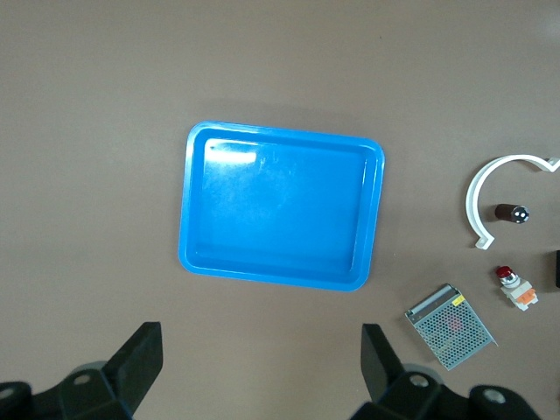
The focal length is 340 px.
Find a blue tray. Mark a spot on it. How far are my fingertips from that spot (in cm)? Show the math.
Where the fingertips would meet: at (261, 342), depth: about 16.4 cm
Blue tray: at (281, 203), depth: about 60.6 cm
Forward = object depth - fingertip depth = 60.6 - 16.4 = 44.2 cm
Right of the fingertips: about 0.8 cm
Down from the fingertips: about -8.1 cm
Total distance = sqrt(forward^2 + right^2 + down^2) = sqrt(44.2^2 + 0.8^2 + (-8.1)^2) = 44.9 cm
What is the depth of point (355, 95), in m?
0.585
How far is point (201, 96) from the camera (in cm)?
58.8
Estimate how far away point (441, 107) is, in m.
0.585
